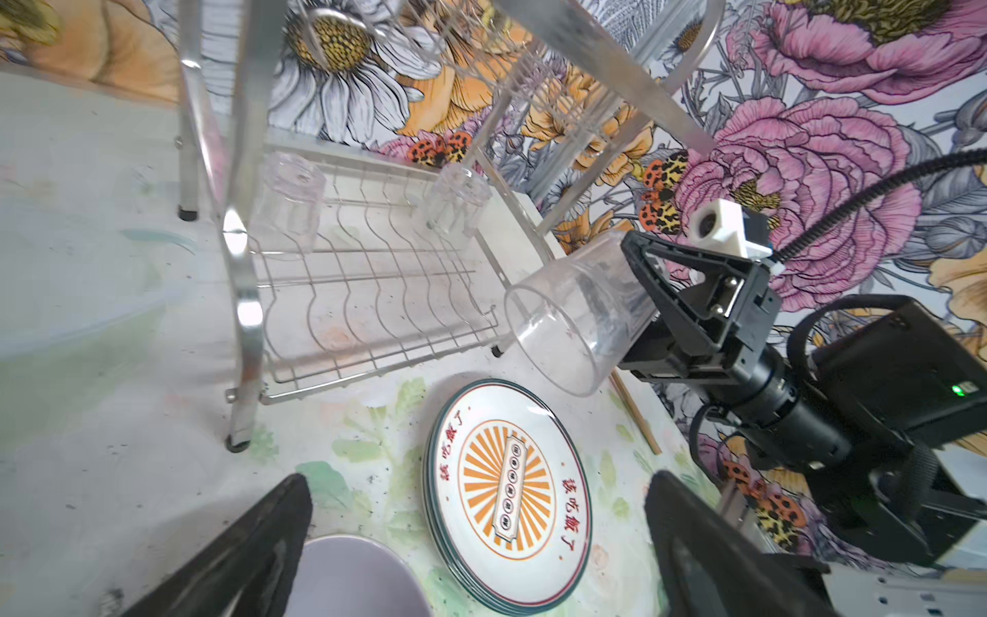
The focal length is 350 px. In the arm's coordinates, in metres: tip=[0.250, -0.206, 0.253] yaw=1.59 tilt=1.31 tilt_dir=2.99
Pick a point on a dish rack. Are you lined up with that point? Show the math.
Dish rack: at (382, 298)
Where the gripper would land if it went straight down: (306, 595)
Offset right in the image ≈ 0.009 m
Offset up in the image ≈ 0.276 m
Image right, in the arm's axes = (cos(yaw), sin(yaw)) = (cos(1.59), sin(1.59)) = (-0.019, 1.000)
Image up, in the arm's axes = (-sin(yaw), cos(yaw)) = (-1.000, -0.019)
Move = offset right × image right + offset up × image up = 0.009 × (-0.019, 1.000) + 0.276 × (-1.000, -0.019) = (-0.276, 0.004) m
Target = tip + move = (0.250, -0.206) + (-0.276, 0.004) = (-0.026, -0.202) m
Length of the move = √((-0.276)² + 0.004²) = 0.276 m
Lined up (within 0.02 m)? 0.276 ≥ 0.02, so no
